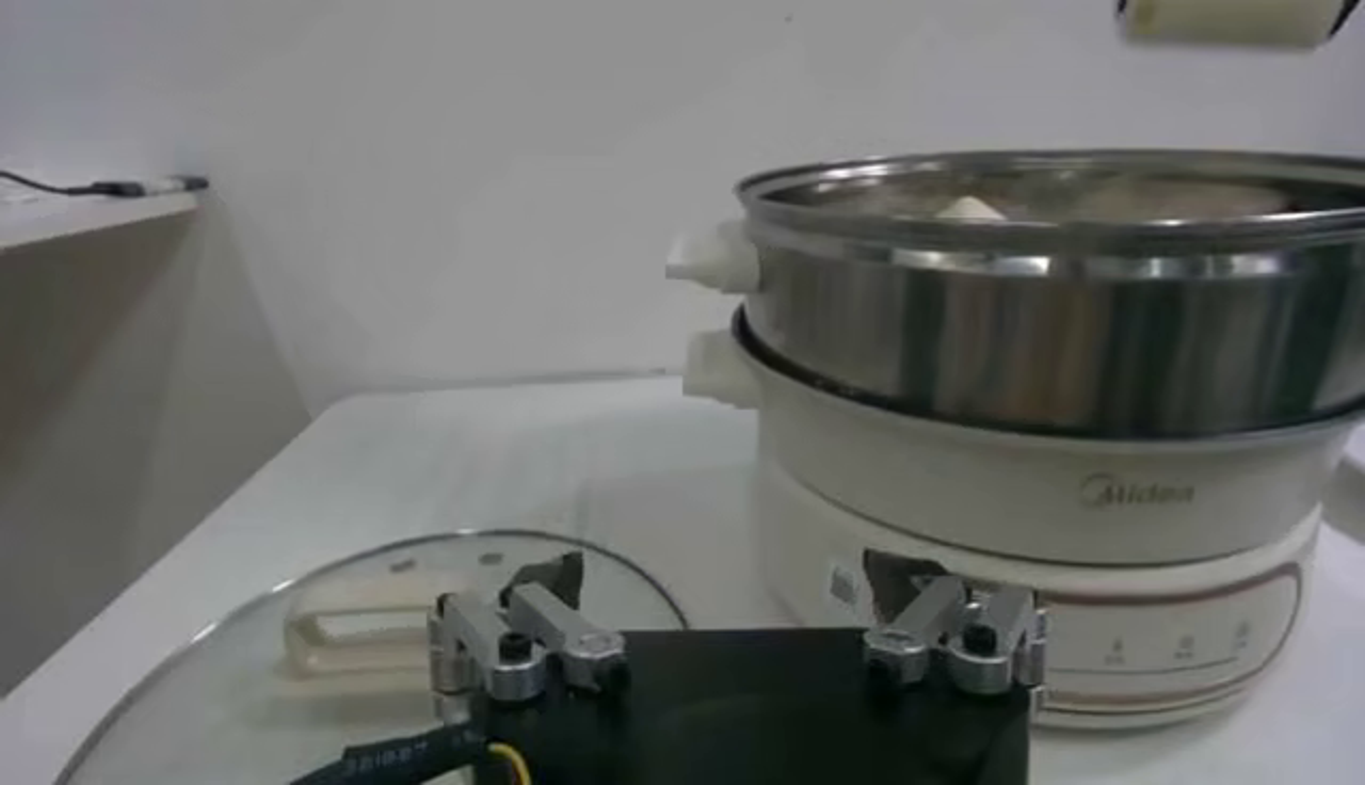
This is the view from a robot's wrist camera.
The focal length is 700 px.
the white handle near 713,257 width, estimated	0.044 metres
